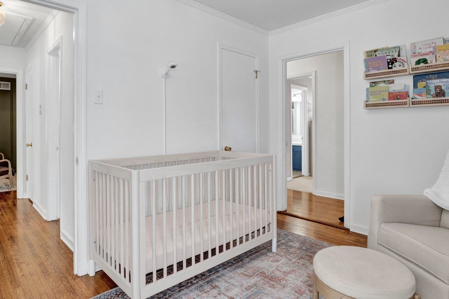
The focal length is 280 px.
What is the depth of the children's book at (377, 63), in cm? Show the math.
Edge pixels: (365, 65), (386, 62)
Actual size ≈ 21.1 cm
Apparent size = sqrt((386 - 365)^2 + (65 - 62)^2) = 21 px
Depth = focal length * actual size / apparent size = 280 * 21.1 / 21 = 281.3 cm
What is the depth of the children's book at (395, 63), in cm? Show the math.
Edge pixels: (387, 64), (406, 61)
Actual size ≈ 18.3 cm
Apparent size = sqrt((406 - 387)^2 + (64 - 61)^2) = 19 px
Depth = focal length * actual size / apparent size = 280 * 18.3 / 19 = 269.7 cm
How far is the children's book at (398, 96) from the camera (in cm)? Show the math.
Edge pixels: (388, 96), (408, 95)
Actual size ≈ 18.7 cm
Apparent size = sqrt((408 - 388)^2 + (96 - 95)^2) = 20 px
Depth = focal length * actual size / apparent size = 280 * 18.7 / 20 = 261.8 cm
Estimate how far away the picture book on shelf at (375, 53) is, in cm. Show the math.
Edge pixels: (364, 53), (389, 50)
Actual size ≈ 24.5 cm
Apparent size = sqrt((389 - 364)^2 + (53 - 50)^2) = 25 px
Depth = focal length * actual size / apparent size = 280 * 24.5 / 25 = 274.4 cm
